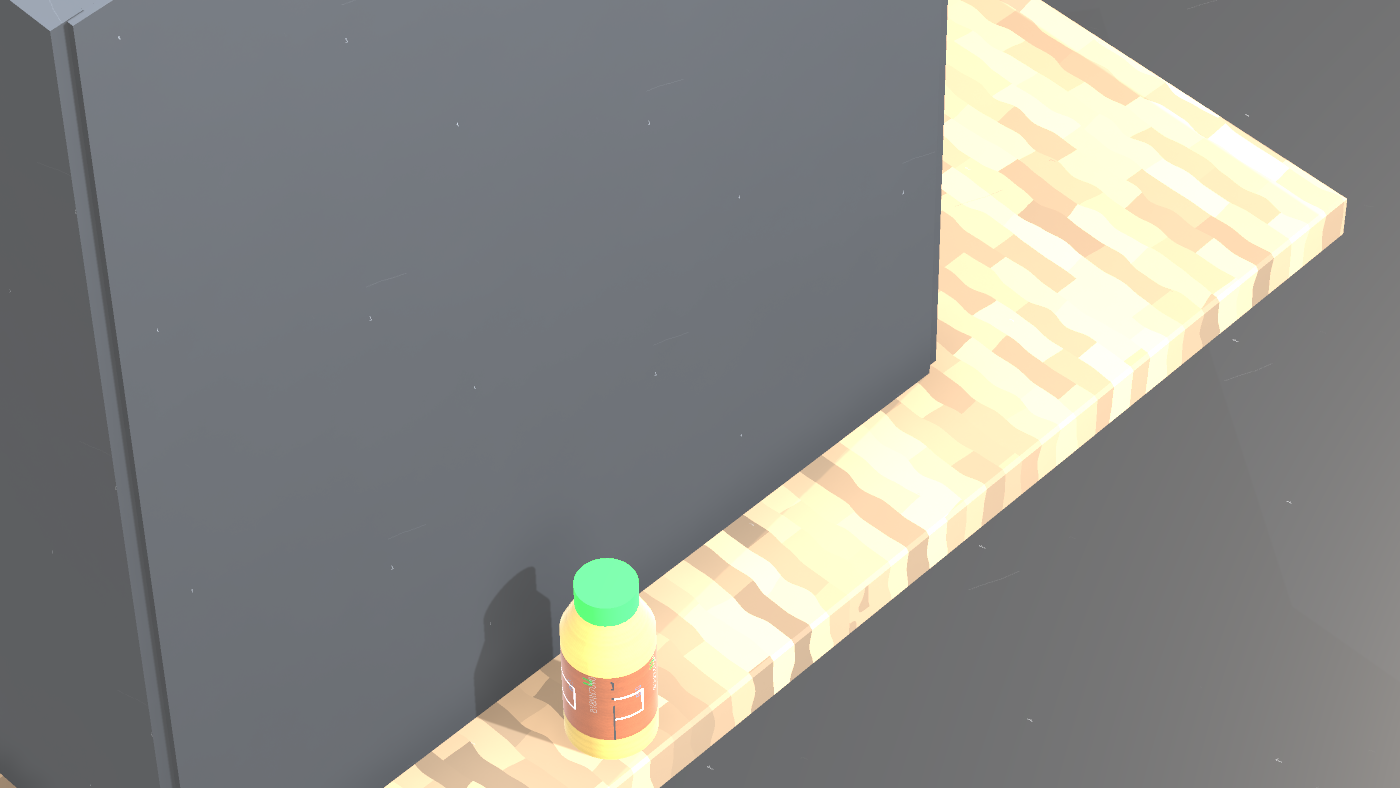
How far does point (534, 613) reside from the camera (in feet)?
8.011

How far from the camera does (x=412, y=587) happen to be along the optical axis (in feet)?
7.706

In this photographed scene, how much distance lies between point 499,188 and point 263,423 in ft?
0.472

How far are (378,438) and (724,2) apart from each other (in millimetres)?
243

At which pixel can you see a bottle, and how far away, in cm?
[609, 663], 238.5 cm

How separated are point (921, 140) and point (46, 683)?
0.489m

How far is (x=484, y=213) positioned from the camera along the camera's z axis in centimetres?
222.4

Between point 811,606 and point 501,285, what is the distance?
311mm

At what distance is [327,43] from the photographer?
2.073 m

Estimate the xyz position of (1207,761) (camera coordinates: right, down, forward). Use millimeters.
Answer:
(330, 239, 3386)

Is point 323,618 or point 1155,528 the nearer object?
point 323,618

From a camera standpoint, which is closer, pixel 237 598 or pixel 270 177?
pixel 270 177

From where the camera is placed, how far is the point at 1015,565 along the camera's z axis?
137.72 inches

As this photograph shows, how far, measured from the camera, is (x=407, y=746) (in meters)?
2.423

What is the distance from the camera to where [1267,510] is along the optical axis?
352.8cm

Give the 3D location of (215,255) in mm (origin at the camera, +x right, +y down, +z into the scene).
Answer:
(-195, -56, 2097)

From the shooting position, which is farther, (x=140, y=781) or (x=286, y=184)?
(x=140, y=781)

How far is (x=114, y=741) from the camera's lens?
2303 mm
